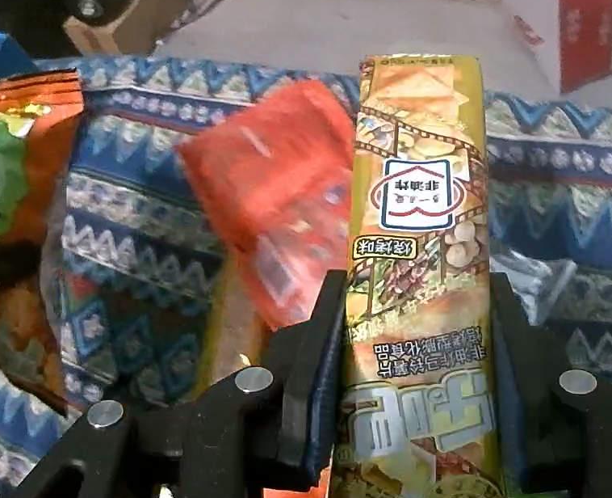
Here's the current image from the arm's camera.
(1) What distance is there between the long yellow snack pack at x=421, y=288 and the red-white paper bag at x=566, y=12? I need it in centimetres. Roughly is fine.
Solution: 59 cm
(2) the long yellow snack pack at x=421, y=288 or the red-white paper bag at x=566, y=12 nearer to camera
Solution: the long yellow snack pack
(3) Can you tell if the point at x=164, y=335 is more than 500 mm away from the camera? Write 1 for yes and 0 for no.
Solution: 0
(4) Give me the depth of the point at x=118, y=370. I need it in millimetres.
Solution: 304 mm
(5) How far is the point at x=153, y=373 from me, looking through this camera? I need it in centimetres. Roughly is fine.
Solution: 30 cm
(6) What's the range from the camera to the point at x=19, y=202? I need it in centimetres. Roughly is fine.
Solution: 21 cm
